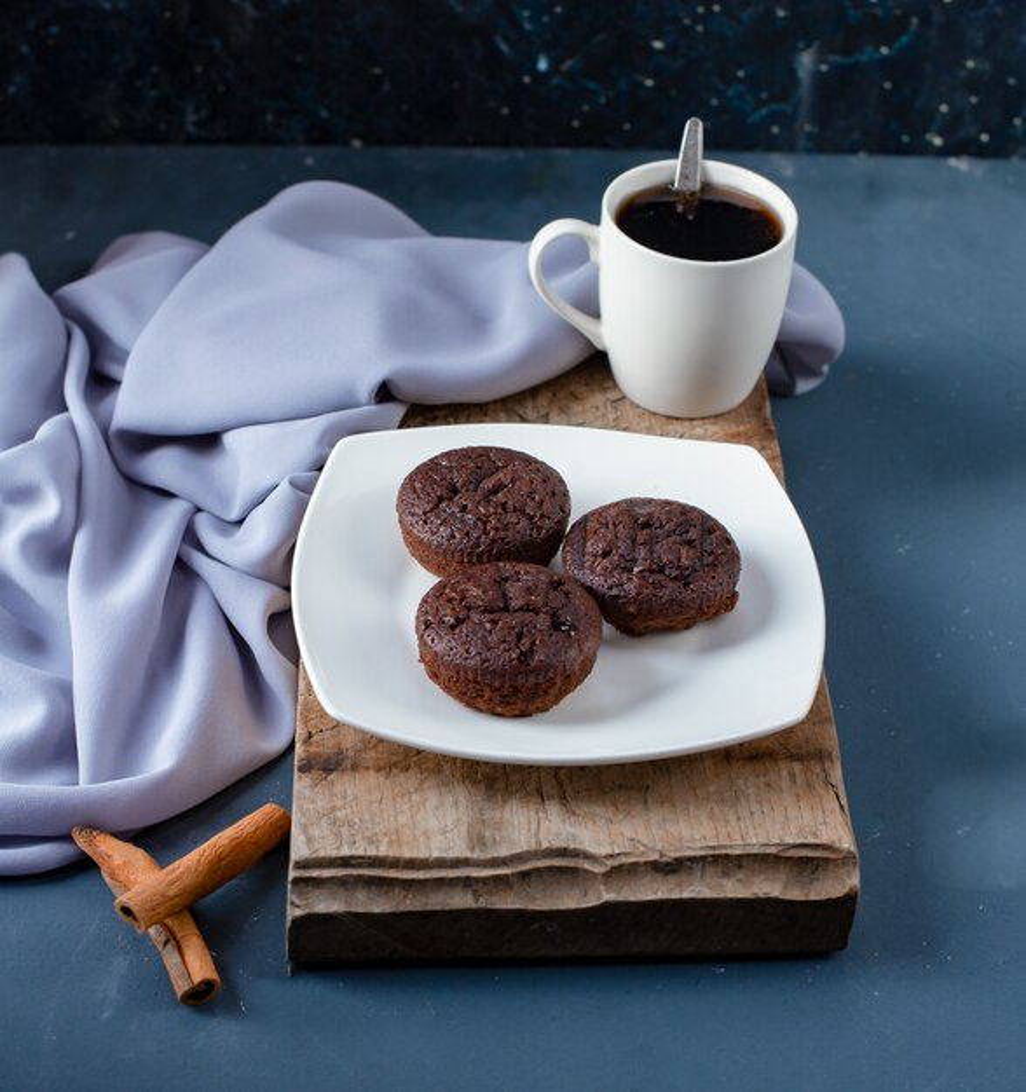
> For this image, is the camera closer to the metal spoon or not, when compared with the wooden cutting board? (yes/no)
No.
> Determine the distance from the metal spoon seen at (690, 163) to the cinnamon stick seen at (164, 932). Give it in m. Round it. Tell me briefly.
Close to 0.40 m.
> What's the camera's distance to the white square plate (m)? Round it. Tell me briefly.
Looks like 0.93 m.
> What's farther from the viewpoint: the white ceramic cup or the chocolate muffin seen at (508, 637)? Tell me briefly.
The white ceramic cup is deeper.
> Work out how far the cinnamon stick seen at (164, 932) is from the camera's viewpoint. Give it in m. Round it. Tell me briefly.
0.91 m or so.
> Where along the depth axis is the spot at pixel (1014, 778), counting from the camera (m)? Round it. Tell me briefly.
That's 0.97 m.
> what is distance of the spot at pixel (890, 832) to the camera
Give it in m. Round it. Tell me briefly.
I'd say 0.95 m.
